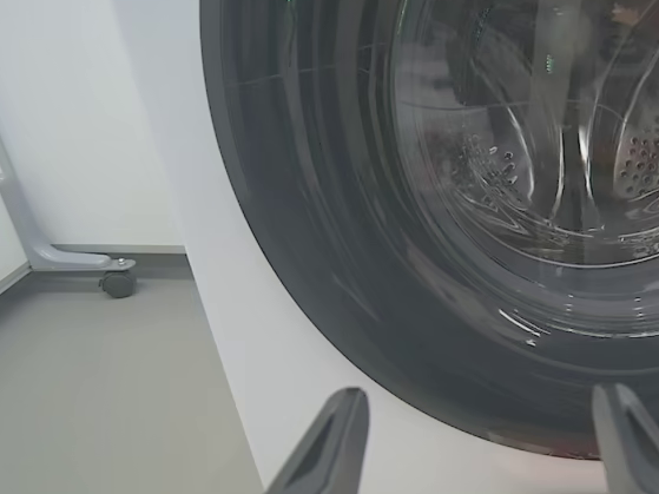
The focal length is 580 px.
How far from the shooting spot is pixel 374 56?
0.34 m

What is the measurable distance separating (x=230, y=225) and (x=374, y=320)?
0.367 feet

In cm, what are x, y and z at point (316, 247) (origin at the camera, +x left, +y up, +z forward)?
(0.7, -0.1, 37.3)

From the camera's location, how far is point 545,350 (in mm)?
369

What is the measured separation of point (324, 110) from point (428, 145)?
66mm

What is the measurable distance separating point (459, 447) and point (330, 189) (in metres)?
0.23

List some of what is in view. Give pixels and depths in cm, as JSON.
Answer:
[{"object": "door", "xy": [308, 182], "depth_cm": 35.8}]

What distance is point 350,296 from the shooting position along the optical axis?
382mm

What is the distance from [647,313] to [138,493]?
1.600ft

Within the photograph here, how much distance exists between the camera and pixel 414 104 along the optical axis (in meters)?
0.35

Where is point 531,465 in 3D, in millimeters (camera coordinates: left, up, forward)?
(-157, -172, 422)

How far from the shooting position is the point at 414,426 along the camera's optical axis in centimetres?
43.5

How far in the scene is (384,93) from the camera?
0.35m

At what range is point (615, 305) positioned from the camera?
0.35 meters

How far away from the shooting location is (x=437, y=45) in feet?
1.12
